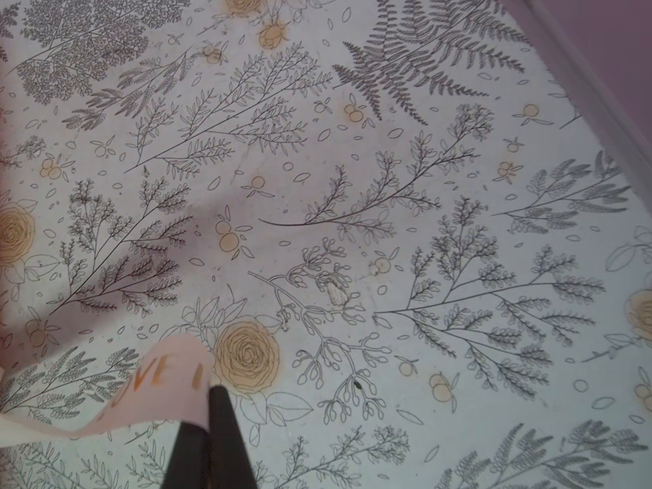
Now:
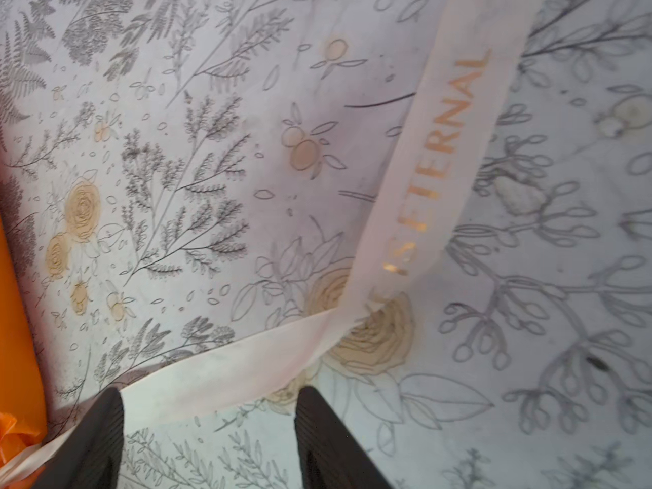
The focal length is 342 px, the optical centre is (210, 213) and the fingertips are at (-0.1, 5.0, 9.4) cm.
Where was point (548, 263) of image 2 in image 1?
[344, 332]
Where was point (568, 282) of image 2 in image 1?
[351, 343]
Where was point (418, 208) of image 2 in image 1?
[290, 292]
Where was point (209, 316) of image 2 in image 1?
[136, 348]
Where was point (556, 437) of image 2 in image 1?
[338, 425]
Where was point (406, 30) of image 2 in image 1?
[297, 187]
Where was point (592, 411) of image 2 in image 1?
[353, 410]
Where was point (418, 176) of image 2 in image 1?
[292, 273]
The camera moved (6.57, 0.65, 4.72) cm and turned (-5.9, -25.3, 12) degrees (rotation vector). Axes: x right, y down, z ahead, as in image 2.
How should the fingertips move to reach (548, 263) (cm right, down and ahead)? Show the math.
Same point in image 1: (344, 332)
Lens distortion: small
With the camera's turn undone = (344, 332) rotated by (5.9, 25.3, -12) degrees = (593, 270)
Disparity in x = 593 - 548 = 45 px
Pixels from centre = 593 - 210 = 383 px
Depth = (focal length * move right - pixels from centre * move ahead) / disparity = (342 * 6.57 - 383 * 4.72) / 45 = (2246.94 - 1807.76) / 45 = 439.18 / 45 = 9.8 cm
Right of the camera = (x - centre x) * depth / focal length = (548 - 210) * 9.8 / 342 = 9.7 cm
Down from the camera = (y - centre y) * depth / focal length = (263 - 213) * 9.8 / 342 = 1.4 cm
Offset = (right, down, depth) - fingertips = (9.7, 1.4, 9.8) - (-0.1, 5.0, 9.4) = (9.8, -3.6, 0.4) cm
Would closing now pinch that exact spot? no
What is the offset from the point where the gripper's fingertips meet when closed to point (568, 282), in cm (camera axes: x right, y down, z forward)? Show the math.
Same point in image 1: (351, 343)
Lens distortion: small
With the camera's turn undone = (351, 343) rotated by (5.9, 25.3, -12) degrees = (608, 283)
Disparity in x = 608 - 568 = 40 px
Pixels from centre = 608 - 210 = 398 px
Depth = (focal length * move right - pixels from centre * move ahead) / disparity = (342 * 6.57 - 398 * 4.72) / 40 = (2246.94 - 1878.56) / 40 = 368.38 / 40 = 9.2 cm
Right of the camera = (x - centre x) * depth / focal length = (568 - 210) * 9.2 / 342 = 9.6 cm
Down from the camera = (y - centre y) * depth / focal length = (282 - 213) * 9.2 / 342 = 1.9 cm
Offset = (right, down, depth) - fingertips = (9.6, 1.9, 9.2) - (-0.1, 5.0, 9.4) = (9.7, -3.1, -0.2) cm
Would closing now pinch that exact spot? no
